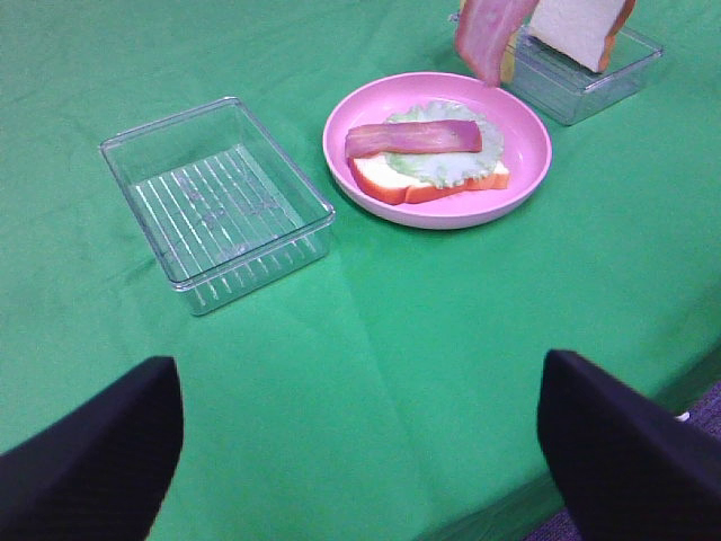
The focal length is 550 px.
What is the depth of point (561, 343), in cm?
41.2
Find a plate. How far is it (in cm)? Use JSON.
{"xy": [391, 95], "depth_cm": 58.2}
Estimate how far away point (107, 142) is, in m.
0.491
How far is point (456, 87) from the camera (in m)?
0.581
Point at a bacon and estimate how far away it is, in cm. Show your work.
Position in the image: (436, 135)
Edges: (346, 141), (480, 134)
Span in the image = √((480 - 346)² + (141 - 134)²) = 134 px
Real span ≈ 12.5 cm
Distance from the camera = focal length · real span / span in the image = 550 · 12.5 / 134 = 51.3 cm
